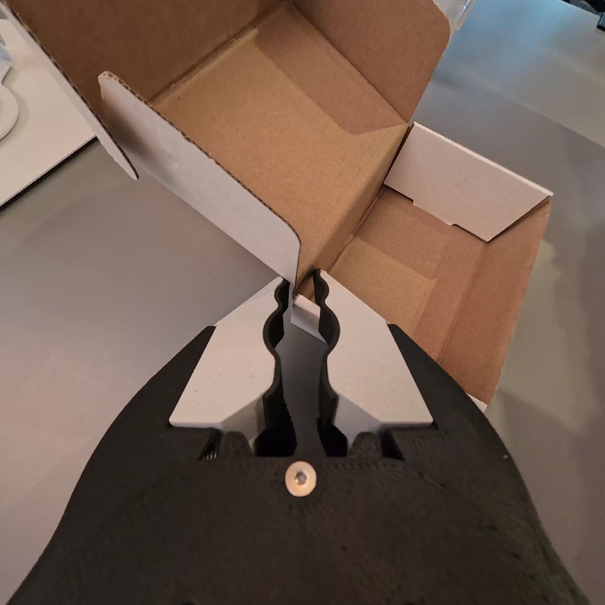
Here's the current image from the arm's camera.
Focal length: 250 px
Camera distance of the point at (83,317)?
0.162 m.
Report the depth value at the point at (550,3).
0.380 m.
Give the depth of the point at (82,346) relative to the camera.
0.156 m.
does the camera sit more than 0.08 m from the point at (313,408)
Yes.
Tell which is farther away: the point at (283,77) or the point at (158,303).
The point at (158,303).
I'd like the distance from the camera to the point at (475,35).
0.327 m.
